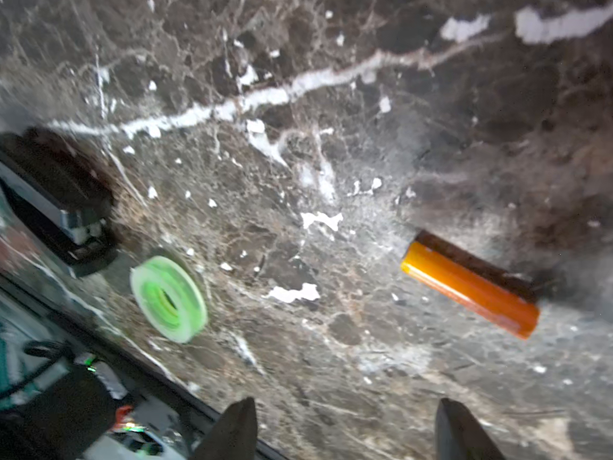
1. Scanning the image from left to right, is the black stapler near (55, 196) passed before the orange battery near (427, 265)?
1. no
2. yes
2. yes
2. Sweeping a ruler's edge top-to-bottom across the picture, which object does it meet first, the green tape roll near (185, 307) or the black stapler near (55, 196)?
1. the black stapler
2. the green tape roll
1. the black stapler
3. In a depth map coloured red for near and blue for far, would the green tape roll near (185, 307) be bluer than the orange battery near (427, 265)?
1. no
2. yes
2. yes
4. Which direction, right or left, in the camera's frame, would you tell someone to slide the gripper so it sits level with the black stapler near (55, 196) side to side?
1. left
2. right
1. left
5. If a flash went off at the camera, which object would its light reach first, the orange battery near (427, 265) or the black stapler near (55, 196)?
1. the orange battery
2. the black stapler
1. the orange battery
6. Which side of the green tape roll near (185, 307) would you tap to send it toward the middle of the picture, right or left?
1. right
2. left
2. left
